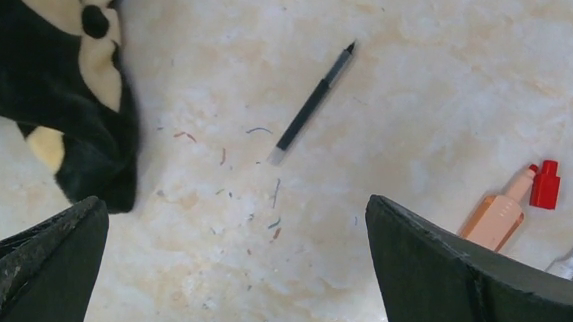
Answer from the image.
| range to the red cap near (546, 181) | 11.7 inches. |
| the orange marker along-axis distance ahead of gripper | 2.8 inches. |
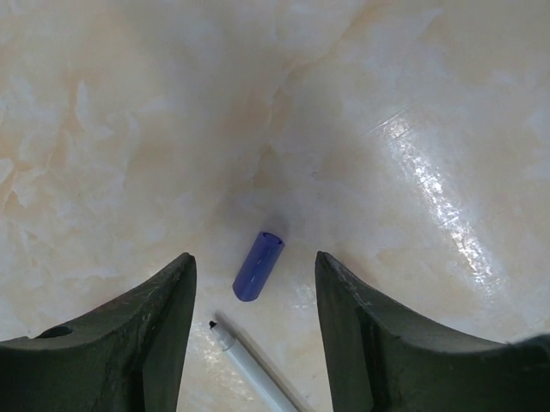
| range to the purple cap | 6.2 inches. |
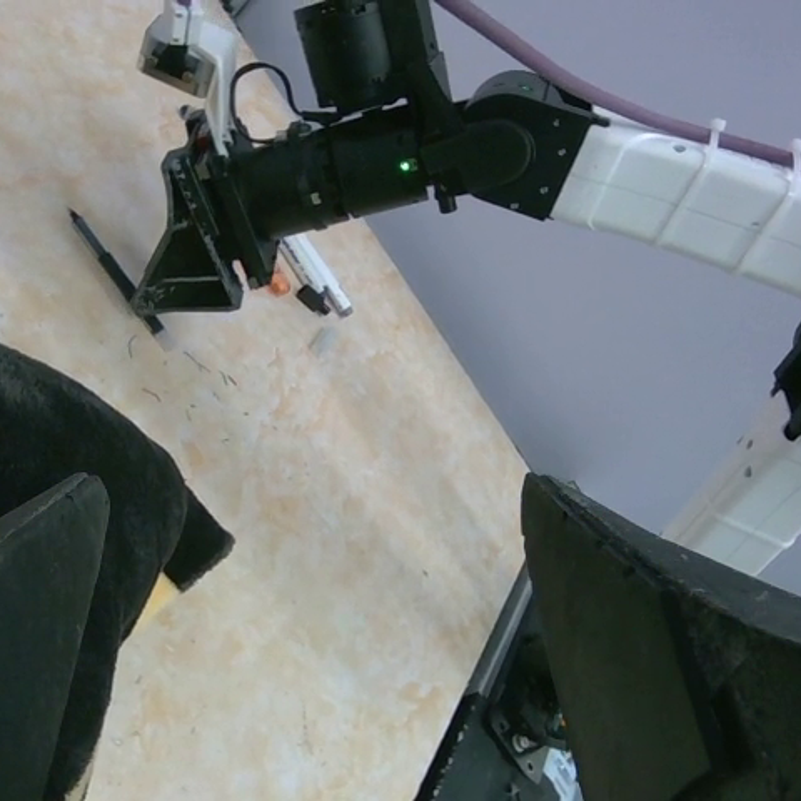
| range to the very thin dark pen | 19.7 inches. |
